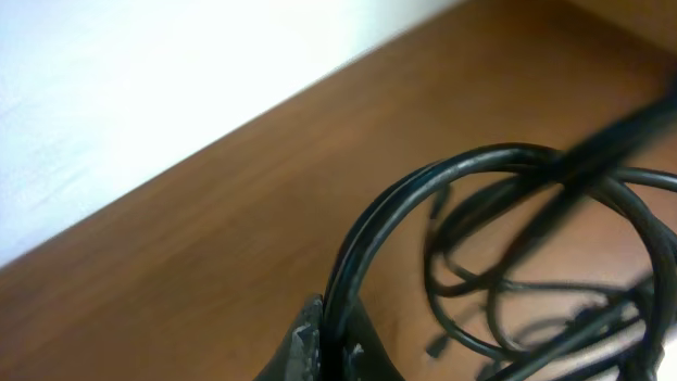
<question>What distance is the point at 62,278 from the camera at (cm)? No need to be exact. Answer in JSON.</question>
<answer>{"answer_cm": 51}</answer>
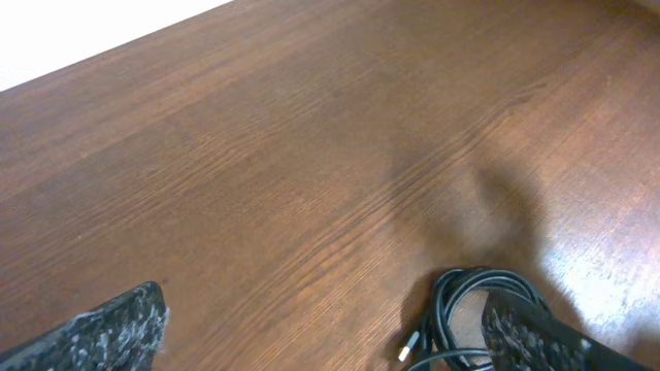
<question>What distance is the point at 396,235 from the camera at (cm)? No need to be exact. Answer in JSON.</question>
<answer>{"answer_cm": 36}</answer>
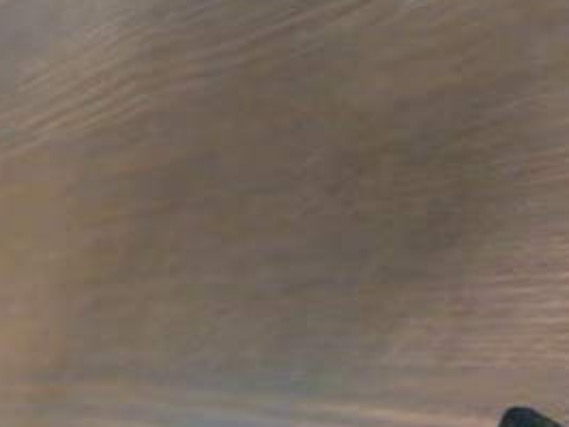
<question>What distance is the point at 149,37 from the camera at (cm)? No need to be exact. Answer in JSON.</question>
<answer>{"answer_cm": 33}</answer>
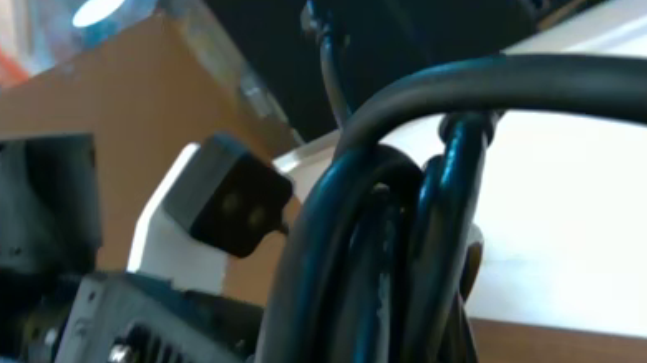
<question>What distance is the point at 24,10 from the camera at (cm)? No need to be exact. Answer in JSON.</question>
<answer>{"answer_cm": 201}</answer>
